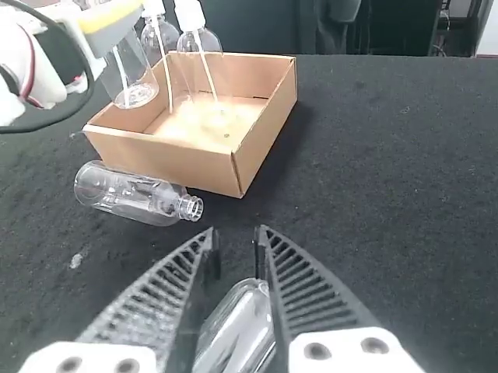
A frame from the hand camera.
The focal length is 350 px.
Measured across, the open bottle at pixel <134, 193> comes to 3.6 centimetres.
The longest visible dimension of the open bottle at pixel <134, 193> is 10.8 centimetres.
The depth of the cardboard box at pixel <234, 166> is 25.8 centimetres.
